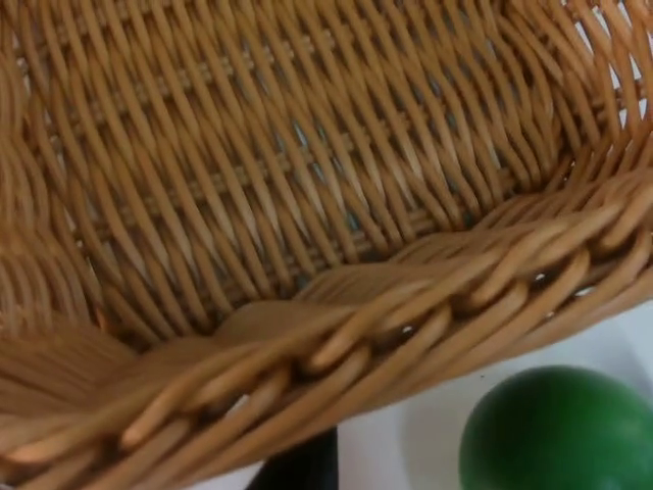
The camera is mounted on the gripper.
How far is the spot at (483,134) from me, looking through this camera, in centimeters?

I'd say 17.0 centimeters.

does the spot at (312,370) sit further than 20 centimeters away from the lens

no

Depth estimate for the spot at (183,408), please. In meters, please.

Close to 0.081 meters.

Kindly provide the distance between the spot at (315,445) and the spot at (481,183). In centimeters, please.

That's roughly 9.9 centimeters.

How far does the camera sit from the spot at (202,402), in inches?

It's about 3.2 inches away.

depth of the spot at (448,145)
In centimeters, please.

It's 16.7 centimeters away.

